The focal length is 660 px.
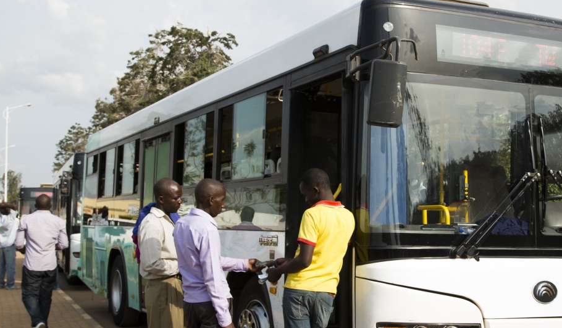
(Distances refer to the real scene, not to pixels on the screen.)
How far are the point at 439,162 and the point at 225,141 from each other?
9.65 ft

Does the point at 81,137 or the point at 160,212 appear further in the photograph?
the point at 81,137

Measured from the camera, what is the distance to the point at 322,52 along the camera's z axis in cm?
529

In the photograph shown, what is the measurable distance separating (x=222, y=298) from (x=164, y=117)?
4.71m

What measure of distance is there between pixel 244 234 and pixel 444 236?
2446mm

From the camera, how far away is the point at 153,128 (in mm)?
9224

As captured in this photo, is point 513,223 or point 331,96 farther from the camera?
point 331,96

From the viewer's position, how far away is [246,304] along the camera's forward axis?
248 inches

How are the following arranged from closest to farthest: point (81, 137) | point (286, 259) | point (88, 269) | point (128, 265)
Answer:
point (286, 259) → point (128, 265) → point (88, 269) → point (81, 137)

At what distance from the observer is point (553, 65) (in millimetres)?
4970

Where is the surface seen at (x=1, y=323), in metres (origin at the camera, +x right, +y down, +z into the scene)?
(-4.42, 2.52, 10.54)

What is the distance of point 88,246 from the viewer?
12361 mm

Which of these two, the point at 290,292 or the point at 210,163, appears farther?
the point at 210,163

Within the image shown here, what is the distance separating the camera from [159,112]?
30.1 feet

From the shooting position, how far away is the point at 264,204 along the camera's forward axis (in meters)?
6.06

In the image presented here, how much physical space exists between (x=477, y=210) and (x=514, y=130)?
67 centimetres

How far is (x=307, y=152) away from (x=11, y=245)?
35.8ft

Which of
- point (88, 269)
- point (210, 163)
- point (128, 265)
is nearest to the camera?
point (210, 163)

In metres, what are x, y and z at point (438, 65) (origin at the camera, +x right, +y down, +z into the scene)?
(1.13, -0.70, 4.66)

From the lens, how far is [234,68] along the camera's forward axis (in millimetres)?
7104

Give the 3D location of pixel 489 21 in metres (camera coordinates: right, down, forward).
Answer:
(1.57, -1.08, 4.91)

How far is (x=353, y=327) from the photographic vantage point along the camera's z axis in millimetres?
4510

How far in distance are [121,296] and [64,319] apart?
5.64 feet
